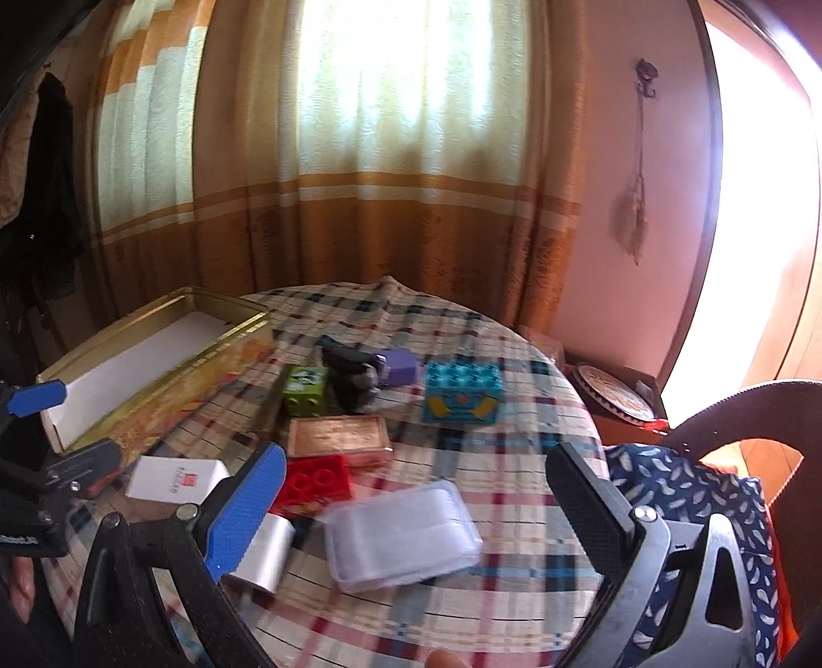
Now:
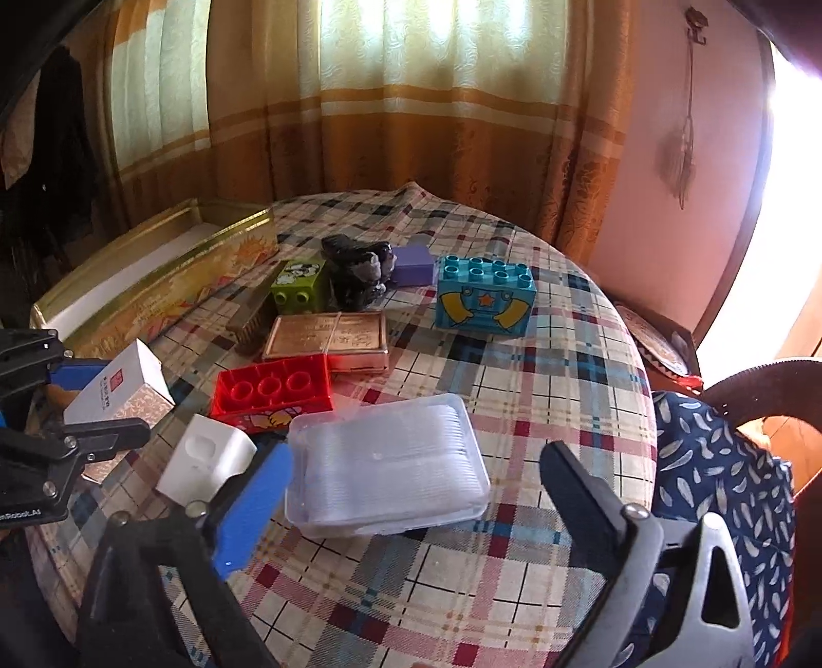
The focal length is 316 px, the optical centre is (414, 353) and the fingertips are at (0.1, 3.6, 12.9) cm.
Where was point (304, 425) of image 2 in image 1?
[334, 510]
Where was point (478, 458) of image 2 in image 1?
[468, 524]
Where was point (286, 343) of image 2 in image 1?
[306, 444]
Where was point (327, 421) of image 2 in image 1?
[351, 507]
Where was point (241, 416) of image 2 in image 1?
[279, 507]
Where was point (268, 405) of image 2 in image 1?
[302, 497]
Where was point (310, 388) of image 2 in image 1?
[334, 482]
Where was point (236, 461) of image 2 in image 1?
[282, 541]
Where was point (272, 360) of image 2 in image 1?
[298, 460]
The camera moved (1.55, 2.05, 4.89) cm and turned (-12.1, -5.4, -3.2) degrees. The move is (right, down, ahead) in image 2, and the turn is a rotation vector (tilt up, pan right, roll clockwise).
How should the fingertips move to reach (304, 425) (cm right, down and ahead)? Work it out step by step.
Same point in image 1: (334, 510)
Lens distortion: too large to triangulate
Estimated depth ≈ 13.5 cm
Right of the camera ≈ -5.0 cm
Down from the camera ≈ 3.3 cm
From the fingertips = (right, down, depth) - fingertips = (-5.0, 3.3, 13.5) - (0.1, 3.6, 12.9) = (-5.1, -0.3, 0.6) cm
Would the fingertips close on that exact spot? no
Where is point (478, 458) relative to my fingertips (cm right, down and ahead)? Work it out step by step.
Same point in image 1: (468, 524)
Lens distortion: too large to triangulate
Estimated depth ≈ 11.5 cm
Right of the camera ≈ 2.4 cm
Down from the camera ≈ 4.0 cm
From the fingertips = (right, down, depth) - fingertips = (2.4, 4.0, 11.5) - (0.1, 3.6, 12.9) = (2.3, 0.4, -1.4) cm
Would the fingertips close on that exact spot? maybe
